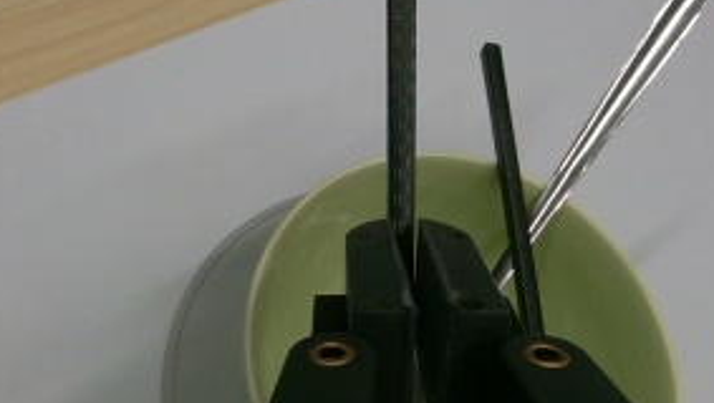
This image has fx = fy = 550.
[INFO] green bowl visible: yes
[INFO] metal spoon handle (x, y): (626, 71)
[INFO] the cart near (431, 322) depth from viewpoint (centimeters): cart not visible
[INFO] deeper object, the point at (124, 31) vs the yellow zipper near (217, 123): no yellow zipper visible
